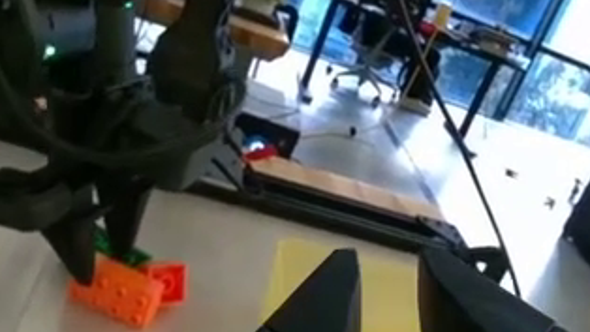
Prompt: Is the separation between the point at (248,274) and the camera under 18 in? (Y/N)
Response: N

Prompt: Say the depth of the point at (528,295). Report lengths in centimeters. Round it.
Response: I'd say 266 cm.

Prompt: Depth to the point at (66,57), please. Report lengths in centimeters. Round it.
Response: I'd say 36 cm.

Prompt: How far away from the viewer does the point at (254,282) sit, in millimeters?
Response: Approximately 561 mm.

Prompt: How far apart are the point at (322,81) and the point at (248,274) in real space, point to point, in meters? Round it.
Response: Approximately 4.10 m.

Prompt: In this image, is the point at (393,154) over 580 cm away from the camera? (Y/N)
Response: N

